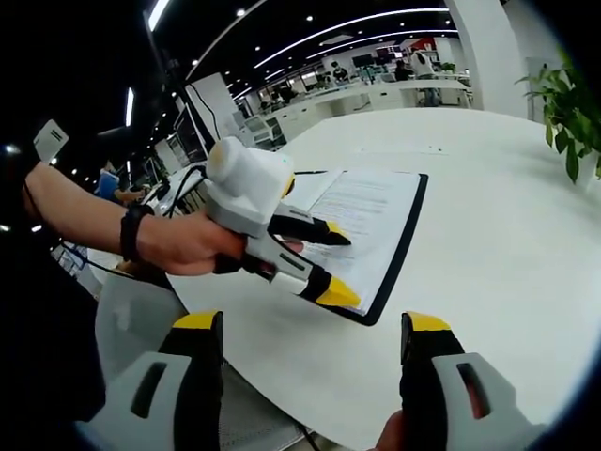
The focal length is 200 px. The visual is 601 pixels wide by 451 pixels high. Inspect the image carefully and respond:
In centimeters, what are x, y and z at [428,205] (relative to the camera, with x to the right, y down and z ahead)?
(20.5, -4.2, 29.1)

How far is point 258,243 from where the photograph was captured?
17.3 cm

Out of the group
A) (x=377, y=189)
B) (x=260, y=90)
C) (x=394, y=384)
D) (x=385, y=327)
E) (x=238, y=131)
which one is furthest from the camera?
(x=260, y=90)

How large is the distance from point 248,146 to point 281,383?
12.779 ft

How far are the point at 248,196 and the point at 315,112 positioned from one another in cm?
270.7

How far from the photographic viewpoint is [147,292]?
1.067 ft

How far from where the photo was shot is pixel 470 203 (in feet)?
0.829

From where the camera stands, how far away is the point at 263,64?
4094 mm

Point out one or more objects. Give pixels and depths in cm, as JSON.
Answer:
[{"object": "folder", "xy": [399, 244], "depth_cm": 25.8}]

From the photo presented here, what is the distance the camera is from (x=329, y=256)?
0.925 feet

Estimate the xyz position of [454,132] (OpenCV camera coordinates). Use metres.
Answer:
(0.480, -0.319, 0.457)

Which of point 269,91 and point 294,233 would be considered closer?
point 294,233

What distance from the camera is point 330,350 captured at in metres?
0.192

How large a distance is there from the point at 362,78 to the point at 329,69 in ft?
3.654

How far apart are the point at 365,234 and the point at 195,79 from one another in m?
5.269

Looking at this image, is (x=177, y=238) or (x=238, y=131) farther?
(x=238, y=131)

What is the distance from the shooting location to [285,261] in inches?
7.06

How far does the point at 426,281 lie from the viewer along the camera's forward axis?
0.674ft
